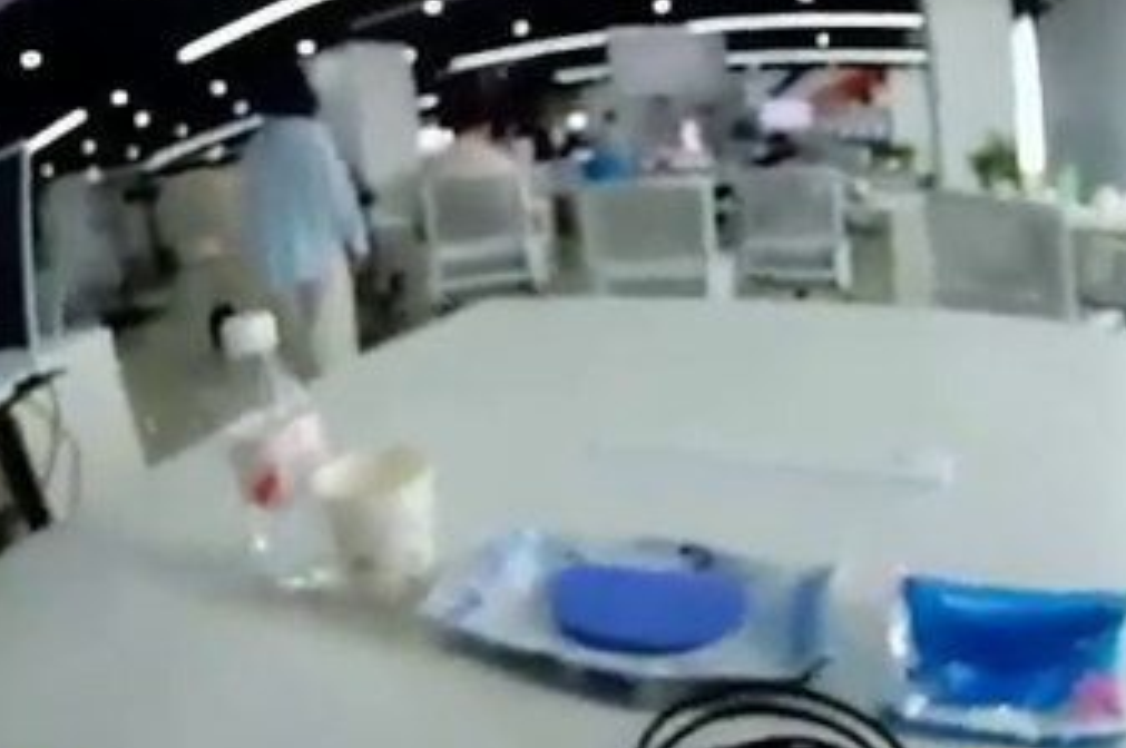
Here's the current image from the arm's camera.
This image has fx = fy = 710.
The paper cup, length end to end in centimeters? Reply in plain English.
close to 8.6 cm
Edge to edge, how wide is the paper cup in centimeters? Reply in plain English.
It measures about 5.9 cm.
Estimate the camera's range to the bottle. Use centimeters. Reply in plain English.
That's 40.3 cm.
Which one is farther, camera-wise: the blue packet @ [1000, 662] or the paper cup? Reply in plain English.
The paper cup lies farther out.
